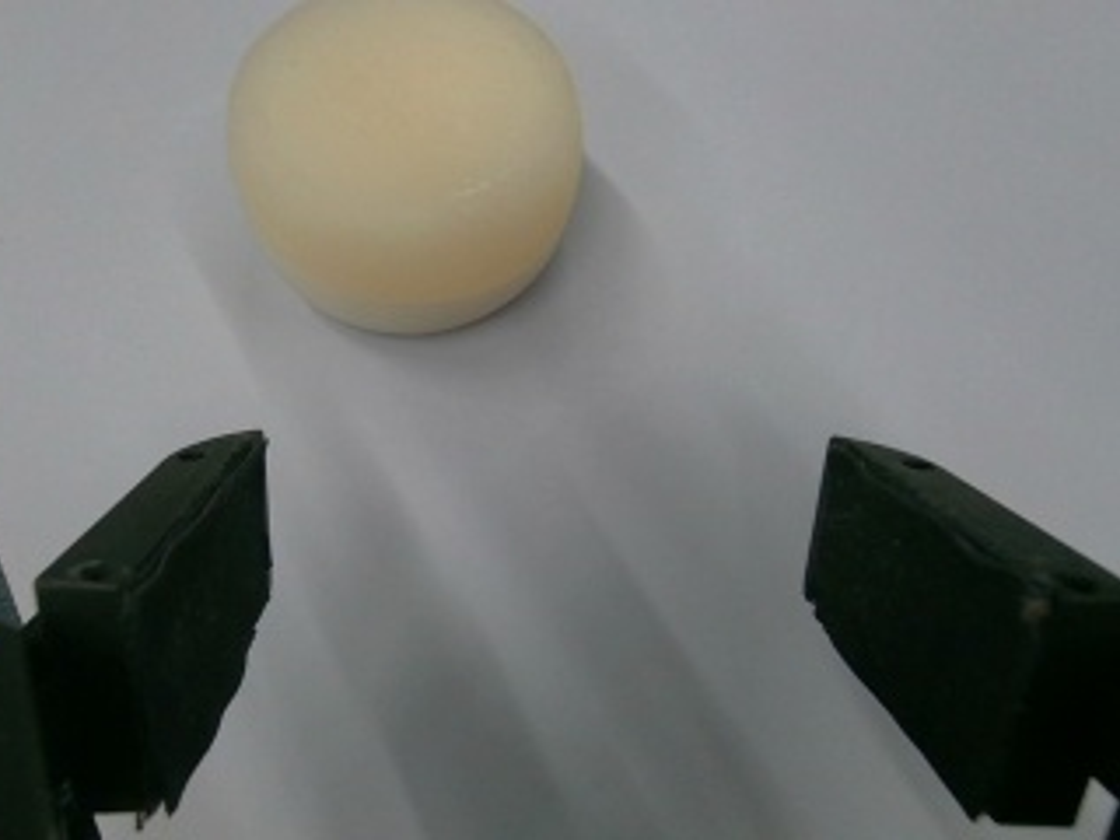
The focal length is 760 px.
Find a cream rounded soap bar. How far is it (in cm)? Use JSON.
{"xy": [407, 138], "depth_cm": 13.0}
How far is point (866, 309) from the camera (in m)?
0.154
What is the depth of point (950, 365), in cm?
14.9
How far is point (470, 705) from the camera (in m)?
0.127
